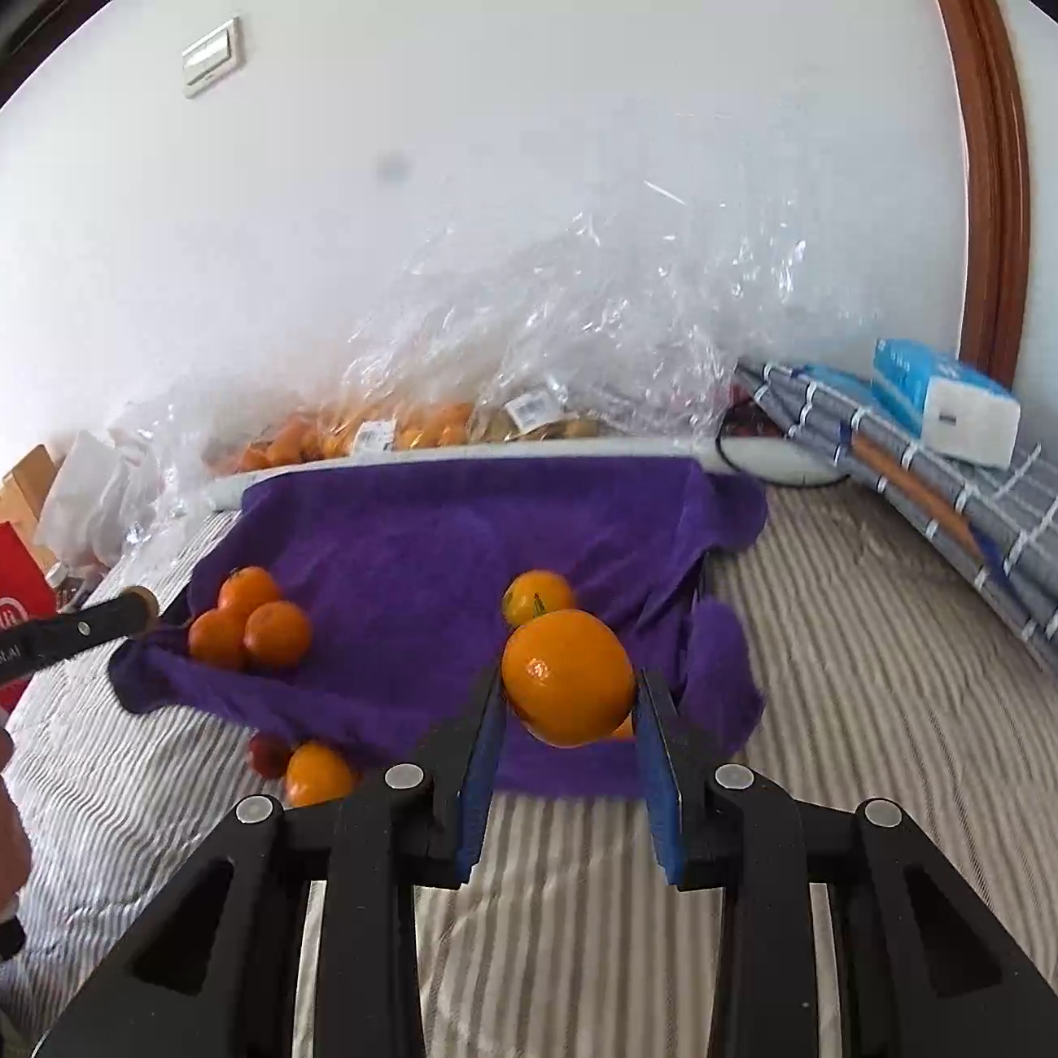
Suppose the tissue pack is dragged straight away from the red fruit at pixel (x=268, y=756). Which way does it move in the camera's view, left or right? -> right
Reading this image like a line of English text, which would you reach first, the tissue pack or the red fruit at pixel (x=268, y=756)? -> the red fruit
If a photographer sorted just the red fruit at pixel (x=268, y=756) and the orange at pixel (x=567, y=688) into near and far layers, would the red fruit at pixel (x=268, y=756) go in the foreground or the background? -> the background
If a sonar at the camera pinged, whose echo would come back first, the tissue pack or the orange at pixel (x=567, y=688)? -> the orange
